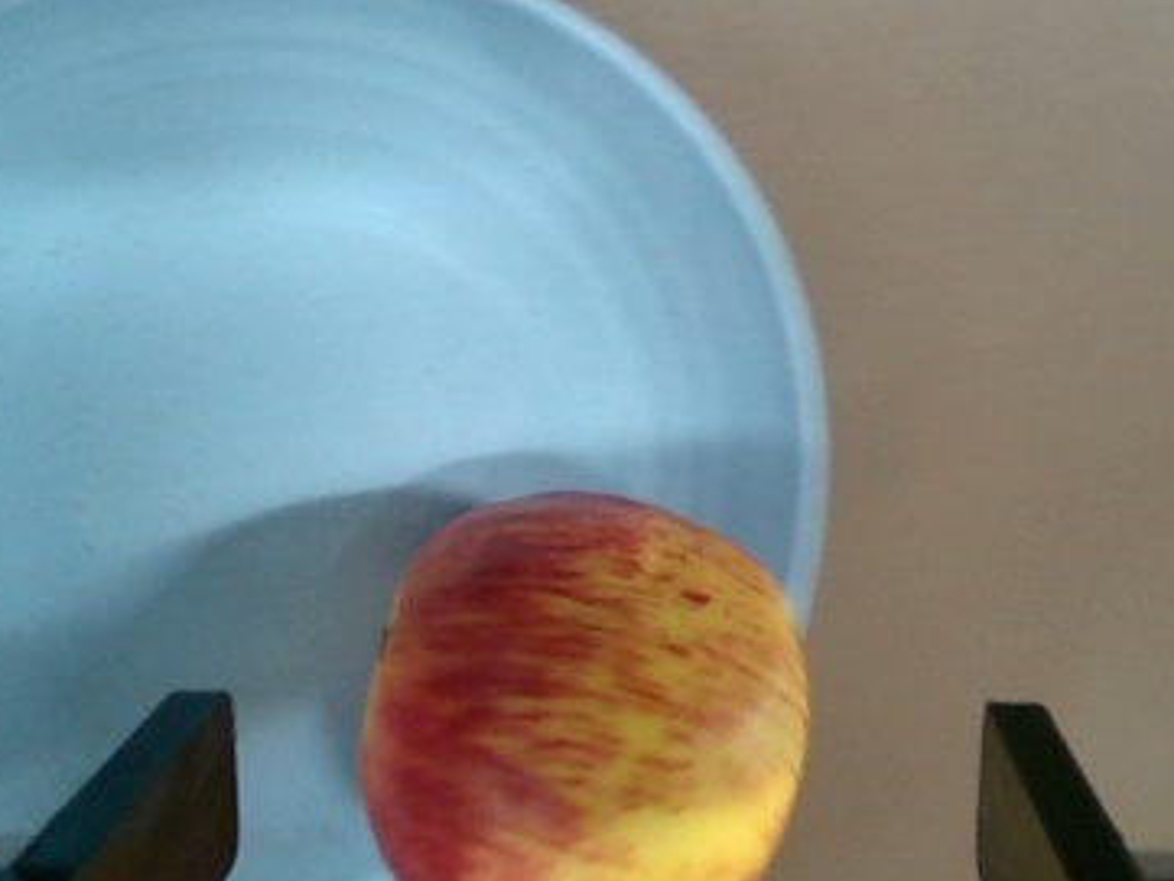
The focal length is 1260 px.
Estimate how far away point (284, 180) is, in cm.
19.7
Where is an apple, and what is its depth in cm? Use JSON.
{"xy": [583, 736], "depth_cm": 17.1}
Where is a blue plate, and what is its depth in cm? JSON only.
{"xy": [128, 385], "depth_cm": 19.0}
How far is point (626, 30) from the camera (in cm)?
23.7
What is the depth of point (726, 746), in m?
0.177
